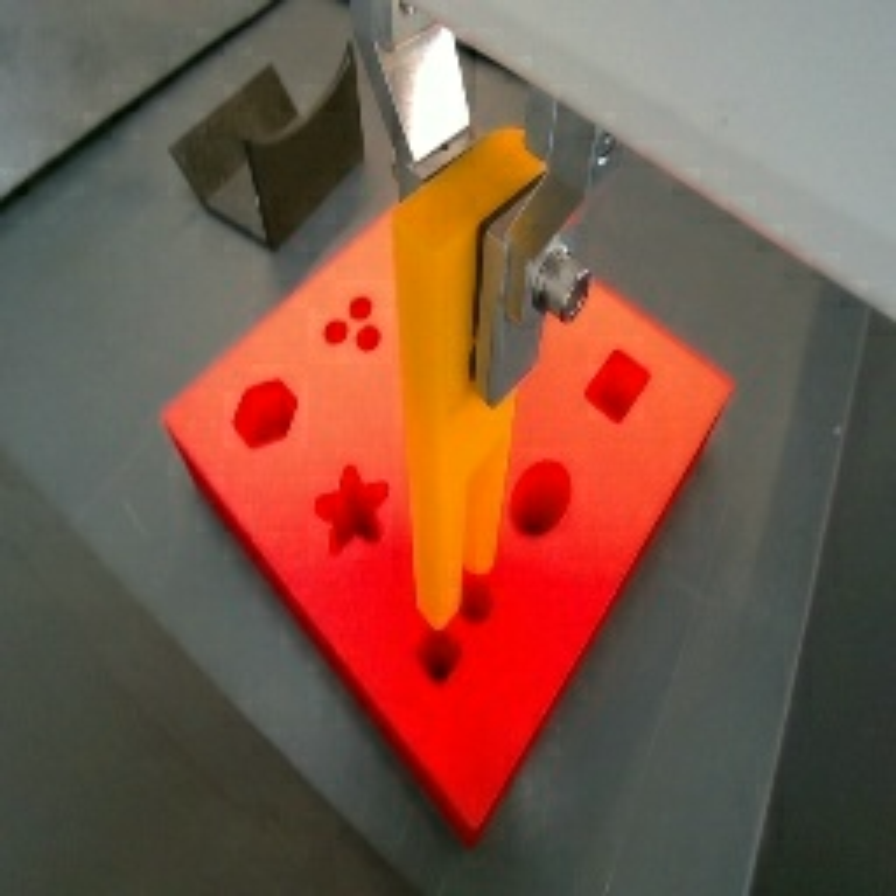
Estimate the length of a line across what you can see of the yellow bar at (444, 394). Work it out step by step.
Actual span ≈ 13.5 cm
Opposite edges: (420, 609), (472, 153)
Span in the image = √((472 - 420)² + (609 - 153)²) = 459 px
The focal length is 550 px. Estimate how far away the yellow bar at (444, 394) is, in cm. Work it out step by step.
Depth = focal length × actual span / span in the image = 550 × 13.5 / 459 = 16.2 cm
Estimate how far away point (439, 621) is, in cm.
22.0
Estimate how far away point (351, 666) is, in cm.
24.0
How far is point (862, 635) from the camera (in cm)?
25.8
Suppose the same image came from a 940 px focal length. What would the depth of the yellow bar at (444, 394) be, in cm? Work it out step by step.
Depth = focal length × actual span / span in the image = 940 × 13.5 / 459 = 27.6 cm
